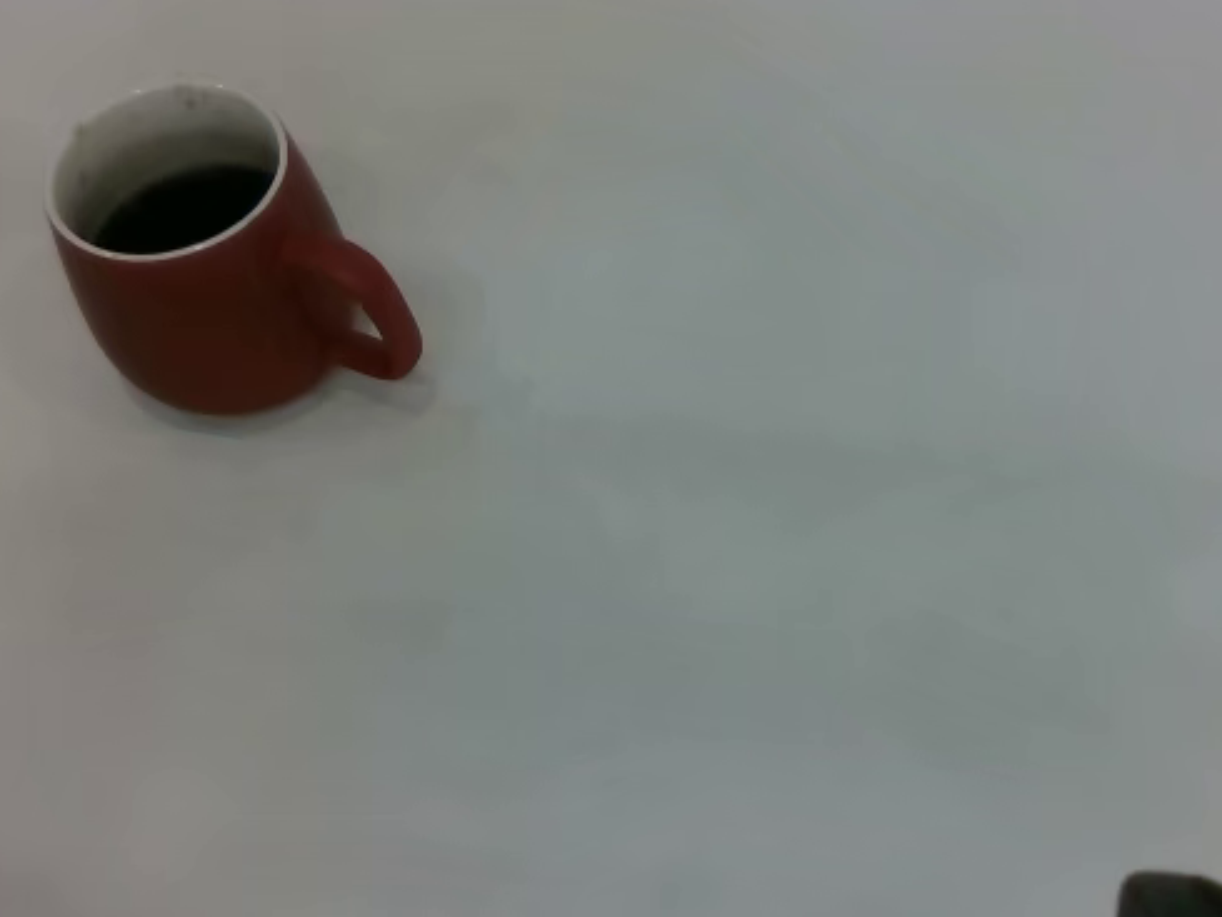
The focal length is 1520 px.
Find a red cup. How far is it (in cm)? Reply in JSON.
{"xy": [231, 323], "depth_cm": 52.4}
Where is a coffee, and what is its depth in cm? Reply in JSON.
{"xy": [203, 201], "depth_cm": 54.4}
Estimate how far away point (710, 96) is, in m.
0.66
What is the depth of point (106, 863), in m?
0.49
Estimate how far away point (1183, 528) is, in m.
0.56
